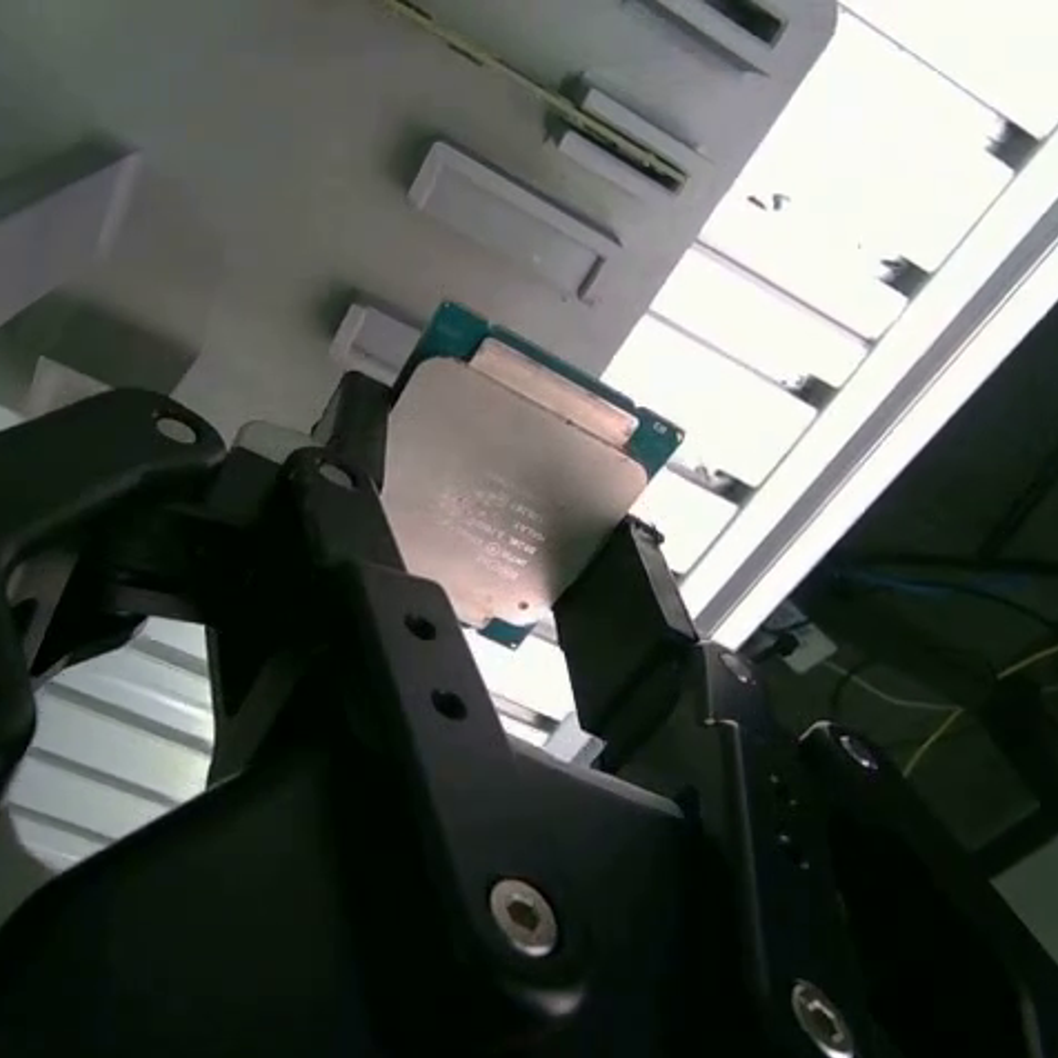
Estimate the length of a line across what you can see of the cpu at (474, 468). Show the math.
True size ≈ 4.2 cm
Edge pixels: (388, 419), (604, 543)
Size in the image = √((604 - 388)² + (543 - 419)²) = 249 px
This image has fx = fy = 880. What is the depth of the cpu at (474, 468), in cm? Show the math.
Distance = focal length × true size / size in the image = 880 × 4.2 / 249 = 14.8 cm
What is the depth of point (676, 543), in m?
0.300
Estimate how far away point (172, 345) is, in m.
0.261
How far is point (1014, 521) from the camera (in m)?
1.178
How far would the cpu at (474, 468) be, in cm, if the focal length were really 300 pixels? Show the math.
Distance = focal length × true size / size in the image = 300 × 4.2 / 249 = 5.1 cm
